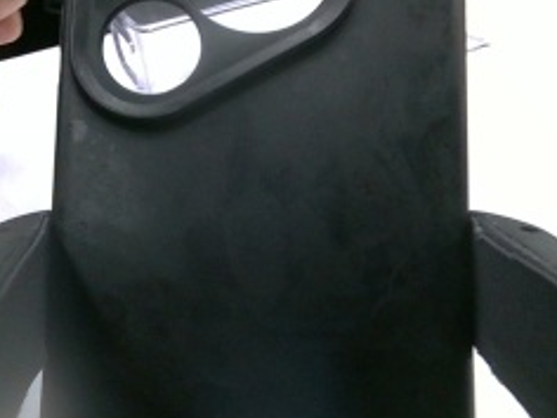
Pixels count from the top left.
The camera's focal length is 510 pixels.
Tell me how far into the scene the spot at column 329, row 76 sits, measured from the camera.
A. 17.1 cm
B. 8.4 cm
B.

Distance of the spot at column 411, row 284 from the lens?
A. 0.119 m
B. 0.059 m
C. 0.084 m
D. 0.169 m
C.

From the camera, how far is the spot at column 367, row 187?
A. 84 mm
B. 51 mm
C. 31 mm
A.

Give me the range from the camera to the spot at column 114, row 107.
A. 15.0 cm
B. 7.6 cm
B.

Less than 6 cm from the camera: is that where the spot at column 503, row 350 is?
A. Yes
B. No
B.

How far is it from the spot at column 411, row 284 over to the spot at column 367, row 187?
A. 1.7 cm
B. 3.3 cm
A.

